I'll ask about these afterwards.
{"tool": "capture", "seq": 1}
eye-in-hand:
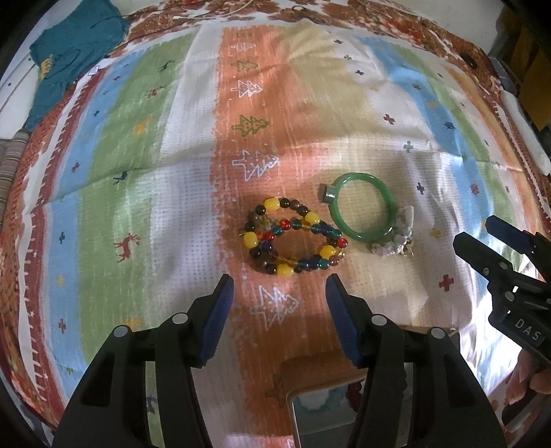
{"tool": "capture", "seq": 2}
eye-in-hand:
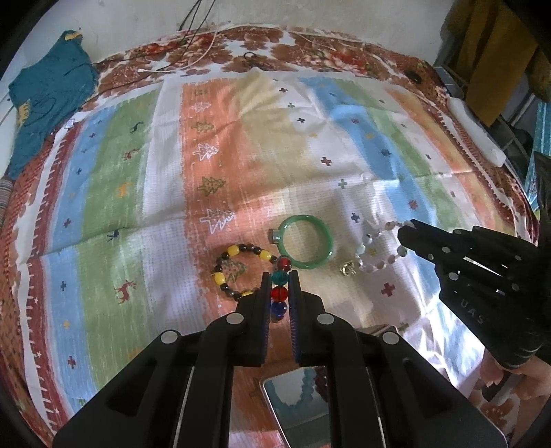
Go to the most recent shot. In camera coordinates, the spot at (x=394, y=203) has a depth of 32.3 centimeters.
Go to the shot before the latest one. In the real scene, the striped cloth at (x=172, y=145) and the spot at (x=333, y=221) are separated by 19.2 centimeters, point to point.
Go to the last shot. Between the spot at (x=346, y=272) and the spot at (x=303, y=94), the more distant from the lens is the spot at (x=303, y=94).
